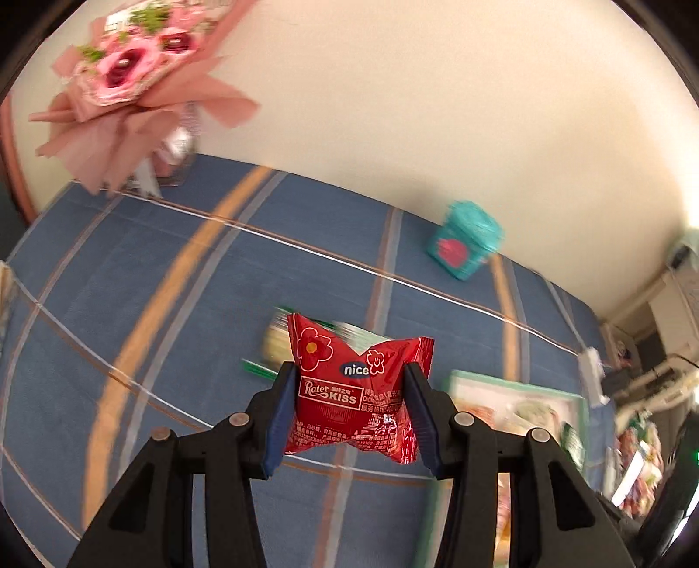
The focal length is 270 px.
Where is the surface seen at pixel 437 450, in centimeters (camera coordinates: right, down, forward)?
(2.5, 4.2, 6.4)

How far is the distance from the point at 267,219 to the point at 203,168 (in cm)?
17.5

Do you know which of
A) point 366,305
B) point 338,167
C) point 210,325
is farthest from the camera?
point 338,167

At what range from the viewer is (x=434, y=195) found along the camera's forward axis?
0.40m

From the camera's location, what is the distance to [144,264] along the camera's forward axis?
24.9 centimetres

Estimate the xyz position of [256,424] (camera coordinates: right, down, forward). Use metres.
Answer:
(-0.028, 0.038, 0.072)

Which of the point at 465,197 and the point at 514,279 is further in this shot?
the point at 514,279

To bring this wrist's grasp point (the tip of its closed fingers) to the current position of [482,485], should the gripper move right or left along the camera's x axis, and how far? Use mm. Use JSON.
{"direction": "right", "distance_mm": 32}

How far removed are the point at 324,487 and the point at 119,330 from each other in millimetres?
257

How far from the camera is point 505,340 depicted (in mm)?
339

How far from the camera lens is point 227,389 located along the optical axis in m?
0.22

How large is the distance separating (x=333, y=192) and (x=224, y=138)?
21.4 cm

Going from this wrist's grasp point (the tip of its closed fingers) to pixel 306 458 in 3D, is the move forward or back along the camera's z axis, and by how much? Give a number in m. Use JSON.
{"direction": "forward", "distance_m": 0.078}

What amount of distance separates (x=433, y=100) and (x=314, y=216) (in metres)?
0.24

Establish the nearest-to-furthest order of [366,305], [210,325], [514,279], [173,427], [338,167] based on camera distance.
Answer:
1. [173,427]
2. [210,325]
3. [366,305]
4. [338,167]
5. [514,279]

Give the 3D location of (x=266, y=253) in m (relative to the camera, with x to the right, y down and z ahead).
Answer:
(-0.097, -0.056, 0.303)

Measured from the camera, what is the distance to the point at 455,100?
267 mm

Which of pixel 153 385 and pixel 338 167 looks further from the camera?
pixel 338 167

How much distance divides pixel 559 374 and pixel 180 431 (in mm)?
538

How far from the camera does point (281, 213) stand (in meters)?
0.34

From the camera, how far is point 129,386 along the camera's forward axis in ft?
0.60

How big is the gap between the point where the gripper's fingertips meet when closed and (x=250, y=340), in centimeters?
15.2

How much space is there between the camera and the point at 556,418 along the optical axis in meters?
0.29

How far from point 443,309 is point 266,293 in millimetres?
219

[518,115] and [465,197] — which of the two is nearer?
[518,115]

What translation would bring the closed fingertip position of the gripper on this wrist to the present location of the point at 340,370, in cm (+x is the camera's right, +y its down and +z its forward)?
(-0.3, -0.6, -2.3)

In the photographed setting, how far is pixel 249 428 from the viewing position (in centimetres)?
6.9
